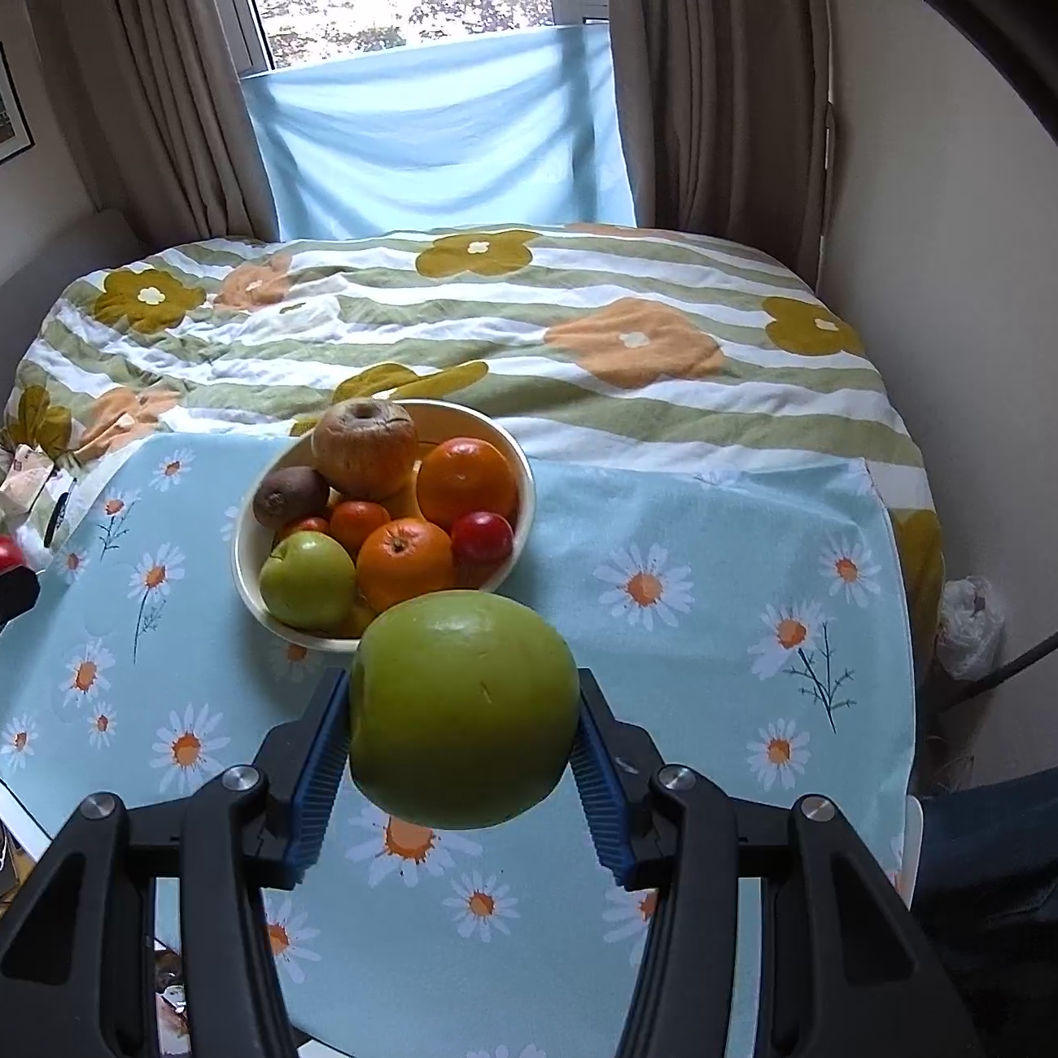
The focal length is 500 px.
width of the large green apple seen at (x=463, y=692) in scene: 0.049 metres
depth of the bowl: 0.360 metres
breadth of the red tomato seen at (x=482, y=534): 0.034 metres
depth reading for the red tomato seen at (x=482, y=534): 0.266 metres
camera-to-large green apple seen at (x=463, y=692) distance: 0.099 metres
